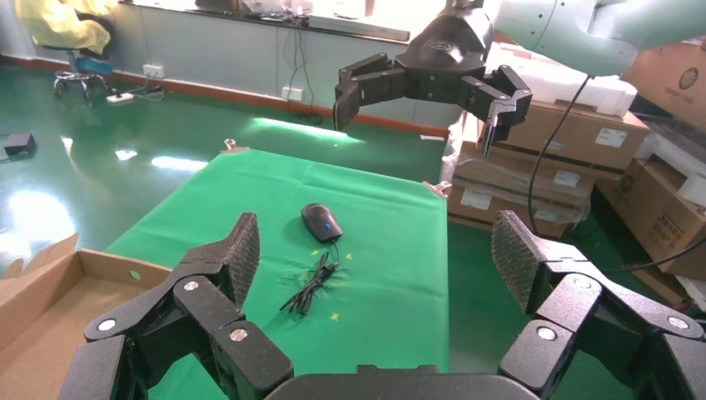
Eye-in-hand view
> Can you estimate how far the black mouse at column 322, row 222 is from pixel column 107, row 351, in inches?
23.6 inches.
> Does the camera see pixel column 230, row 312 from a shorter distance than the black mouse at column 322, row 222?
Yes.
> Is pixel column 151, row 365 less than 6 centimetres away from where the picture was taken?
No.
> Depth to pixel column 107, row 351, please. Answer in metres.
0.082 metres.
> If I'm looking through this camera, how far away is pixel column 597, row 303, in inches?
4.0 inches.
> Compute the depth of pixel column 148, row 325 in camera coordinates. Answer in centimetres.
9.6 centimetres.
